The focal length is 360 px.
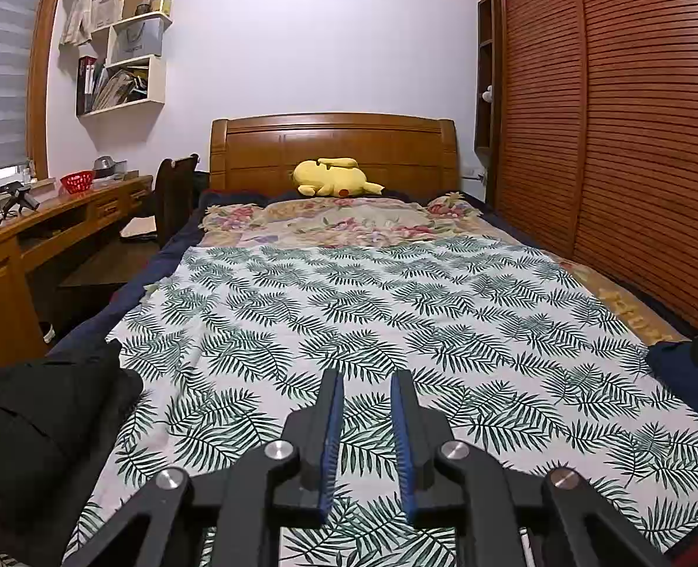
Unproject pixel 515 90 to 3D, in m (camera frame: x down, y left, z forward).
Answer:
(-0.968, -0.811, 1.464)

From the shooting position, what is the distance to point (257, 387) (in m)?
0.555

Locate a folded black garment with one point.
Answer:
(14,426)

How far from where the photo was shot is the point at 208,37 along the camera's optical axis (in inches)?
66.43

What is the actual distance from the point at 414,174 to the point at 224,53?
1391mm

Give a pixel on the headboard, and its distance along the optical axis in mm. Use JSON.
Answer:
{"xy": [334, 142], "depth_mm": 1950}

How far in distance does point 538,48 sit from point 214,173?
1816 millimetres

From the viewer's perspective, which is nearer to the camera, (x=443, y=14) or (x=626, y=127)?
(x=626, y=127)

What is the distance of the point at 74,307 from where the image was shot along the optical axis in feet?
3.885

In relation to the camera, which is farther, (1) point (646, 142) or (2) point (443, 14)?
(2) point (443, 14)

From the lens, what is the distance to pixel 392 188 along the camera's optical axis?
201.0cm

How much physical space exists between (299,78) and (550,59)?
54.60 inches

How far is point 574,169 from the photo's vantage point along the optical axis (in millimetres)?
1120

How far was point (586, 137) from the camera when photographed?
1.012m

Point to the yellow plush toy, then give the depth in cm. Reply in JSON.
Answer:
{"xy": [334, 177], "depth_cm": 180.9}

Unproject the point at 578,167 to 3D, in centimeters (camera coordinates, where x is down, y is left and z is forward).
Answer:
(-43.9, -84.4, 108.8)

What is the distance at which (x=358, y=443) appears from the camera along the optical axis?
45.6 centimetres

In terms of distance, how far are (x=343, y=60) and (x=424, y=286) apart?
5.429 feet

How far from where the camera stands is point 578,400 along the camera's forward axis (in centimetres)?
49.3

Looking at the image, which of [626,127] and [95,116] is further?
[95,116]
